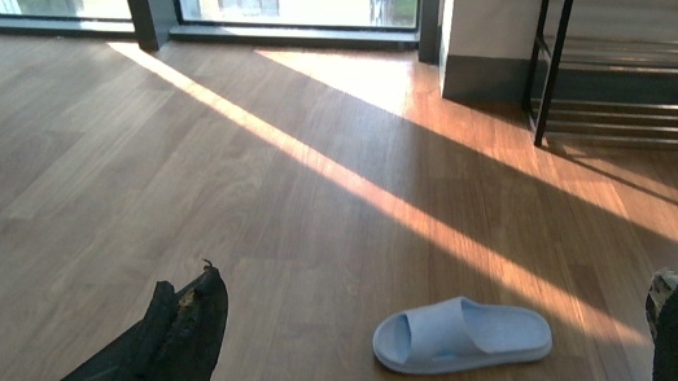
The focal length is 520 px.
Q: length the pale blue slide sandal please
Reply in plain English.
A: The physical length of the pale blue slide sandal comes to roughly 23.1 cm.
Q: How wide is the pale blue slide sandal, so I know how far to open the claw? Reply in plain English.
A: The true width of the pale blue slide sandal is 8.9 cm.
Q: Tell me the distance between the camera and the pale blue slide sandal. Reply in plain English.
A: From the look of it, the pale blue slide sandal is 65.0 cm from the camera.
